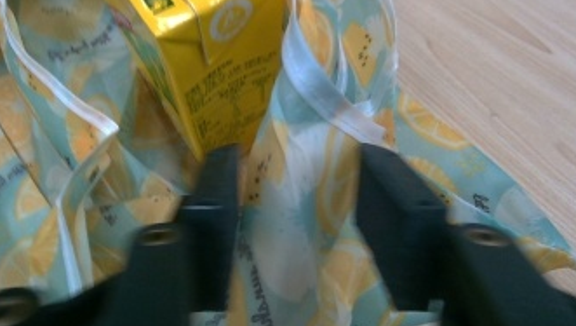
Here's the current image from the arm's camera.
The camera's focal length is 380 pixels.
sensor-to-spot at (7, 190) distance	17 cm
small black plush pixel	can't see any small black plush
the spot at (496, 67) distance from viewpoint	23 cm
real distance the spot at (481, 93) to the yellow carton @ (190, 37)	18 cm
